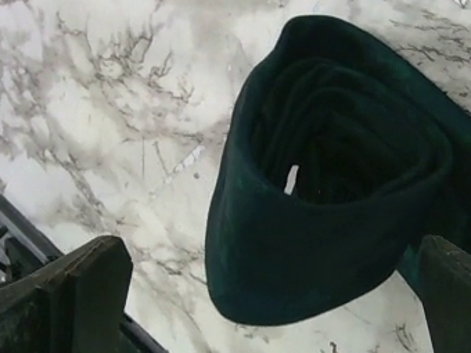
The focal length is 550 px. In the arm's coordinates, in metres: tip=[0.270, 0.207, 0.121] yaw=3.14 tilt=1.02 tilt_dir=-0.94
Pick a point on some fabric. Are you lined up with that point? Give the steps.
Fabric: pixel (349, 227)
Spot straight below the gripper: (316, 236)
Gap right in the picture ≈ 0.004 m
Gap up in the picture ≈ 0.001 m
Picture right, in the arm's axes = (cos(yaw), sin(yaw)) = (cos(3.14), sin(3.14)) = (-1.000, 0.002)
Picture up, in the arm's axes = (-sin(yaw), cos(yaw)) = (-0.002, -1.000)
Move = gap right · picture right + gap up · picture up = 0.004 · (-1.000, 0.002) + 0.001 · (-0.002, -1.000) = (-0.004, -0.001) m
New position = tip + move = (0.270, 0.207) + (-0.004, -0.001) = (0.266, 0.206) m
Distance to move = √((-0.004)² + (-0.001)²) = 0.004 m
Lined up (within 0.02 m)? 0.004 < 0.02, so yes
